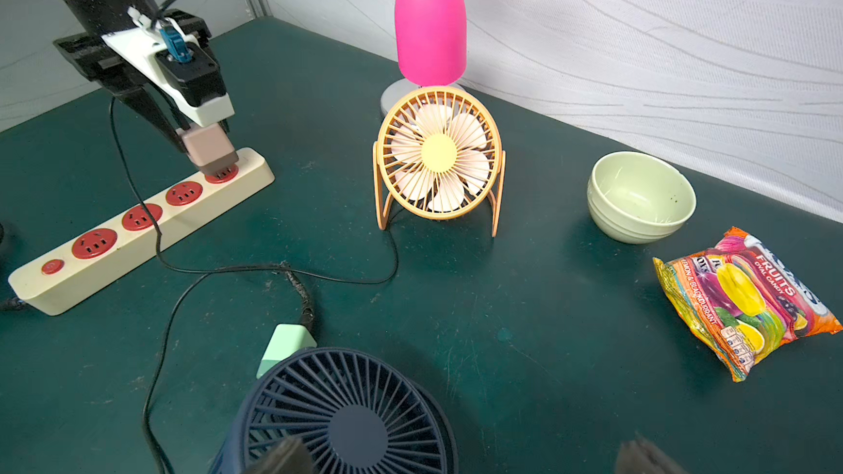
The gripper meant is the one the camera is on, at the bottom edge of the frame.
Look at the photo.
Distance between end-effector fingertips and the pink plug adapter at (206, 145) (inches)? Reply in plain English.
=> Distance from the claw tips to the pink plug adapter at (206, 145) is estimated at 16.5 in.
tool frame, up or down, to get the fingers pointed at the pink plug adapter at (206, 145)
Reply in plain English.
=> In the end effector's frame, pointing straight at the pink plug adapter at (206, 145) requires the gripper to move up.
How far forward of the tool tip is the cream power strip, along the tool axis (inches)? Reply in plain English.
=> The approach-axis offset between the TCP and the cream power strip is 10.0 in.
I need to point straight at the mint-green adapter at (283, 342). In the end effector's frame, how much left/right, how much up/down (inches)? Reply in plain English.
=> Aligning the claw with the mint-green adapter at (283, 342) in gripper coordinates takes 6.0 in left and 3.4 in down.
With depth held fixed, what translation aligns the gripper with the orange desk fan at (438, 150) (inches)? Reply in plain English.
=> To center the orange desk fan at (438, 150) on the tool axis, the gripper moves 0.9 in left and 1.6 in up.
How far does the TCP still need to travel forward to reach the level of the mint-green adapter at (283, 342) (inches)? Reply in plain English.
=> Counting only the direction the gripper points, the mint-green adapter at (283, 342) is ahead of the jaw tips by 6.4 in.
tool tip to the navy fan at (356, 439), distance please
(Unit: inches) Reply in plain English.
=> From the fingertips, the distance to the navy fan at (356, 439) comes to 4.8 in.
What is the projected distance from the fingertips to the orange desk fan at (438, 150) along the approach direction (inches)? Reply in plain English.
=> To be level with the orange desk fan at (438, 150), the gripper must still advance 12.2 in.
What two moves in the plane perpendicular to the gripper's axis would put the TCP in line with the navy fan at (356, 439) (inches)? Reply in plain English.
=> To center the navy fan at (356, 439) on the tool axis, the gripper moves 2.4 in left and 3.2 in down.
